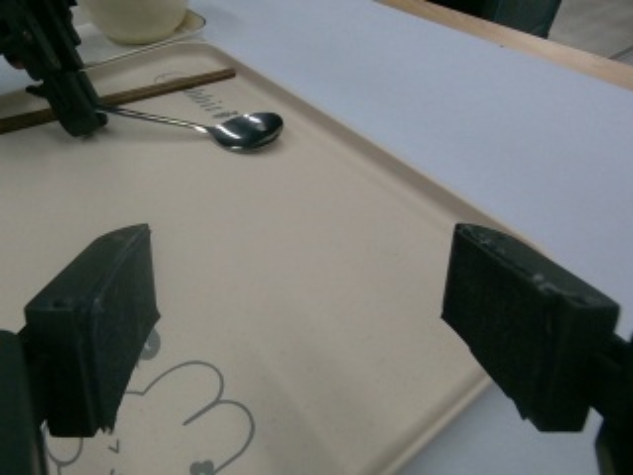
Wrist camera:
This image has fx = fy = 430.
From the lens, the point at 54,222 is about 24 cm away.
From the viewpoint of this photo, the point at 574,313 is 7 cm away.
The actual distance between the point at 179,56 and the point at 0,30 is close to 17 cm.
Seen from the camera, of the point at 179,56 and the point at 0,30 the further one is the point at 179,56.
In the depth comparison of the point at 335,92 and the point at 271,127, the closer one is the point at 271,127.
